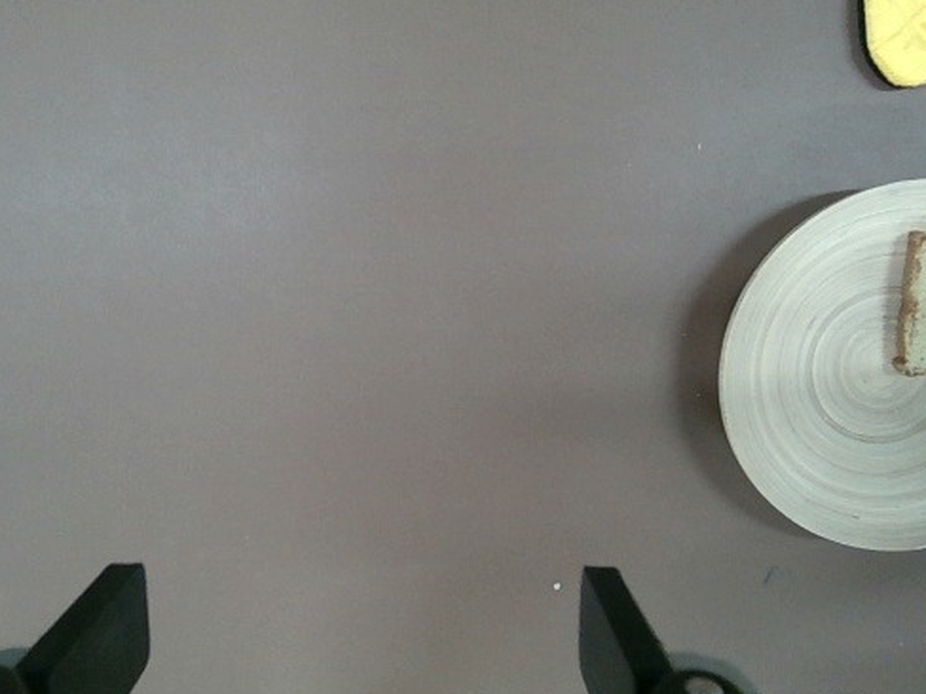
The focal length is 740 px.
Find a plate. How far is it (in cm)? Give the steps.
Pixel: (883, 457)
Opposite edges: (865, 192), (865, 547)
Apparent size = 547 - 192 = 355 px
Real size ≈ 28.7 cm
Depth = focal length · real size / apparent size = 740 · 28.7 / 355 = 59.8 cm
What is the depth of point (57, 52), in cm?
58.7
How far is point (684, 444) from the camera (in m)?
0.627
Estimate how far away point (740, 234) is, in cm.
60.4
